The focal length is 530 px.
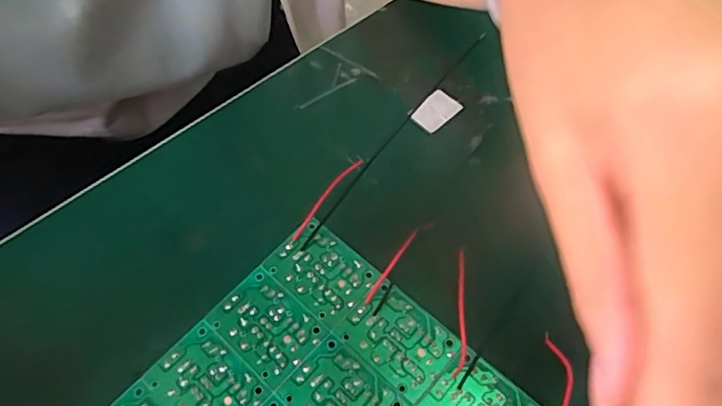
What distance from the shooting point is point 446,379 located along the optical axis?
164 mm

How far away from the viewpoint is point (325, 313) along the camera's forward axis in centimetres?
17.7

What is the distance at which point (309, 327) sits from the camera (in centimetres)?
17.5

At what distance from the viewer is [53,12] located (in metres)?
0.226

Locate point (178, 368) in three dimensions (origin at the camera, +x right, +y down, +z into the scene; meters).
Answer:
(-0.058, 0.053, 0.170)

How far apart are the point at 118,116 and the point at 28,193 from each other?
72 millimetres

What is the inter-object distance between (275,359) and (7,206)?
24.4cm

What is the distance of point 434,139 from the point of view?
0.741 feet

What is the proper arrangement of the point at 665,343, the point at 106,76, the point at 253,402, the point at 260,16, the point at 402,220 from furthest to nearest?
the point at 260,16, the point at 106,76, the point at 402,220, the point at 253,402, the point at 665,343

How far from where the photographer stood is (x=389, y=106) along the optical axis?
23.6 centimetres

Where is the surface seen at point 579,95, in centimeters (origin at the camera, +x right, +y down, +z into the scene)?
(4.1, -2.0, 10.1)

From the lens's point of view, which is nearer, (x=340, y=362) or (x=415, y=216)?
(x=340, y=362)

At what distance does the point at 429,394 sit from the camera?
16.3 cm

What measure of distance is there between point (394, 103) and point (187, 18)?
0.125 m

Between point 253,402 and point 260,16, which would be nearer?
point 253,402

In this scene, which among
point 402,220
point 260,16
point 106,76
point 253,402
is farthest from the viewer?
point 260,16

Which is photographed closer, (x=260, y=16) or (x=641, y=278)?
(x=641, y=278)

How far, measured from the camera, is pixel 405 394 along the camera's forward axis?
163 millimetres

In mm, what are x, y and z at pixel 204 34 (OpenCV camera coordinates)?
(-86, -92, 292)

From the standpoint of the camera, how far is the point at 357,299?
17.8 cm

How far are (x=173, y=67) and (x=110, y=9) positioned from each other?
52mm

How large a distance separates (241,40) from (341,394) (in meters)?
0.225
